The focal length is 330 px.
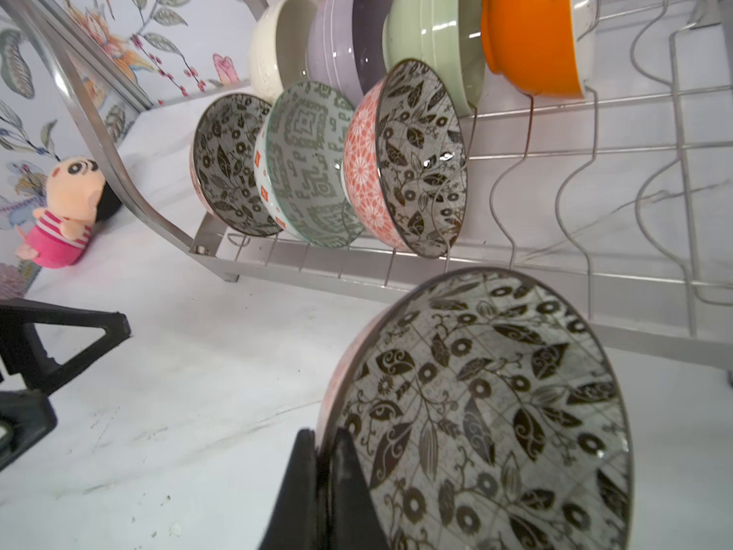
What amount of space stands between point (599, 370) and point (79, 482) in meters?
0.444

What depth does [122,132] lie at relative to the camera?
663 millimetres

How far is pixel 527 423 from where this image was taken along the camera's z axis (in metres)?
0.155

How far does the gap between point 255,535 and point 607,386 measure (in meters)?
0.240

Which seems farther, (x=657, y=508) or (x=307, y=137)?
(x=307, y=137)

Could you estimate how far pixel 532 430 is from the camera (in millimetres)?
154

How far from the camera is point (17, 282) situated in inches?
20.82

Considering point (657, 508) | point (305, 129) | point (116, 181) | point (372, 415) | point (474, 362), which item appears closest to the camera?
point (372, 415)

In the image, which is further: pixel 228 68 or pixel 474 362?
pixel 228 68

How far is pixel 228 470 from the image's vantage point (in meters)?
0.263

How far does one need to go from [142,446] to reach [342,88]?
36.0 cm

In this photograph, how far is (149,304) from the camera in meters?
0.377

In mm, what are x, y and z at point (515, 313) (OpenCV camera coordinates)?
(58, 14, 143)

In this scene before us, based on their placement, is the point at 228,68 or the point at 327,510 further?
the point at 228,68

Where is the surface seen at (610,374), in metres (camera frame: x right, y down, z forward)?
(0.092, 0.035, 0.143)

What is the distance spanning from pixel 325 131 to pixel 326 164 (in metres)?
0.027

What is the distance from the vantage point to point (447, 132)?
0.839ft

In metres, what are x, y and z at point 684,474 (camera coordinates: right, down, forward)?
(0.155, 0.092, 0.193)

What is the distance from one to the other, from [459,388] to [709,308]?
0.165 meters

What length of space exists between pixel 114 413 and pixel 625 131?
1.720 ft

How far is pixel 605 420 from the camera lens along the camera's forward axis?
0.144m

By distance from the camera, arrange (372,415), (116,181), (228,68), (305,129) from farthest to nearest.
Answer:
(228,68), (305,129), (116,181), (372,415)

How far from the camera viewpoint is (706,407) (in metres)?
0.201
